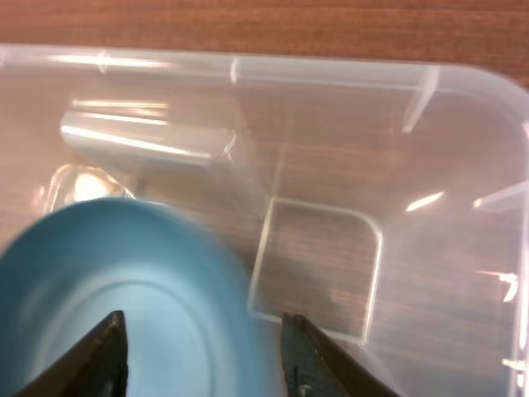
Input: Quick one: lateral offset from the jaws to the container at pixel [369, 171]? Report lengths in centimeters.
Output: Right 8.4cm.
